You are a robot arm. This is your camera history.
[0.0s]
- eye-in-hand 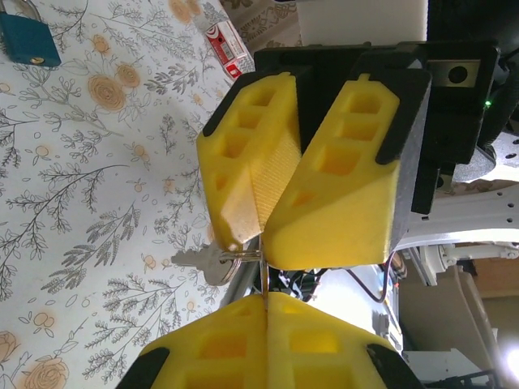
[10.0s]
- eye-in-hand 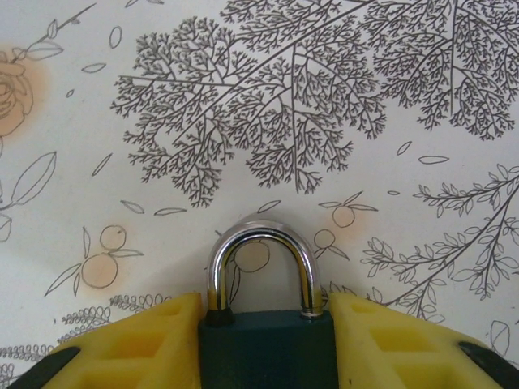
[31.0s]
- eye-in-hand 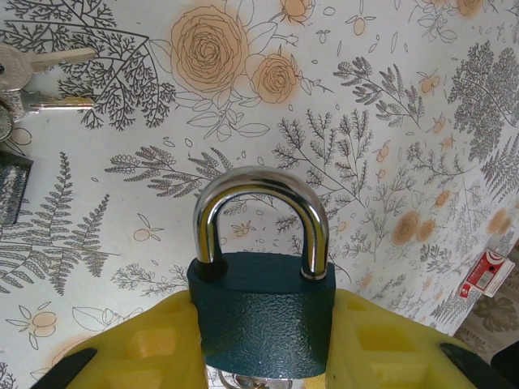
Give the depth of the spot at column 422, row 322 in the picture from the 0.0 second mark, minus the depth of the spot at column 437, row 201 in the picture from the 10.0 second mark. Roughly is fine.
208 cm
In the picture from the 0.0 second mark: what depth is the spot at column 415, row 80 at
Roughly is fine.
about 10 cm
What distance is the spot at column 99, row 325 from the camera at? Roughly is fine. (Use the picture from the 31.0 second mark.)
about 19 cm
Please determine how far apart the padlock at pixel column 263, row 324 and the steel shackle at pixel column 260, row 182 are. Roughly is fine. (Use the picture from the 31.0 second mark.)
about 4 cm
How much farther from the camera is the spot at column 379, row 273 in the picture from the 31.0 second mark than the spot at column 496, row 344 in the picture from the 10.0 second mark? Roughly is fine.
24 cm
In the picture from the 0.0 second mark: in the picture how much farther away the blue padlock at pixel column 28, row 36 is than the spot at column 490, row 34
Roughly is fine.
about 11 cm
